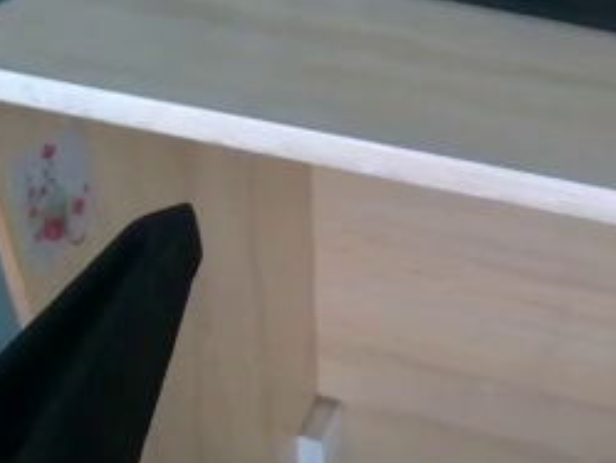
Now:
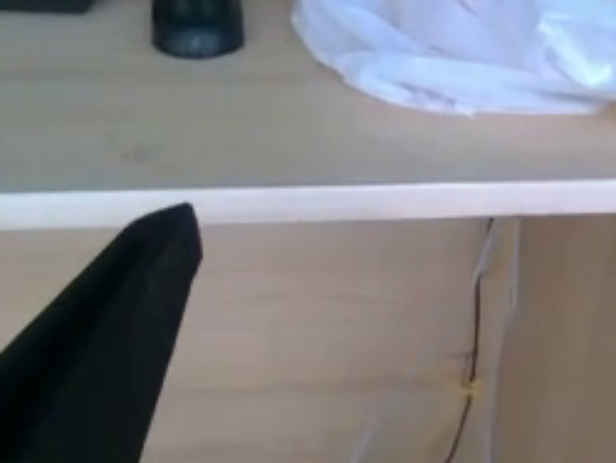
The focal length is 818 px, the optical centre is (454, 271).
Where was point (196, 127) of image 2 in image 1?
out of view
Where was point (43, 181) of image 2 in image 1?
out of view
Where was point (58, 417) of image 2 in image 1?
on the gripper
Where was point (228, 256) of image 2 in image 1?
out of view
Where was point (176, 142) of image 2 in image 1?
out of view
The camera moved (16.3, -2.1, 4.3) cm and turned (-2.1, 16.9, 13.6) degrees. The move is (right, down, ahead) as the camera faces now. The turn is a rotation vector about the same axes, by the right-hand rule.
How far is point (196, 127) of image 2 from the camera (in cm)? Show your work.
In image 1: out of view, so can't triangulate
Depth by eye ≈ 38.9 cm
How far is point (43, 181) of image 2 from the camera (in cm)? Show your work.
In image 1: out of view, so can't triangulate
Depth by eye ≈ 34.3 cm
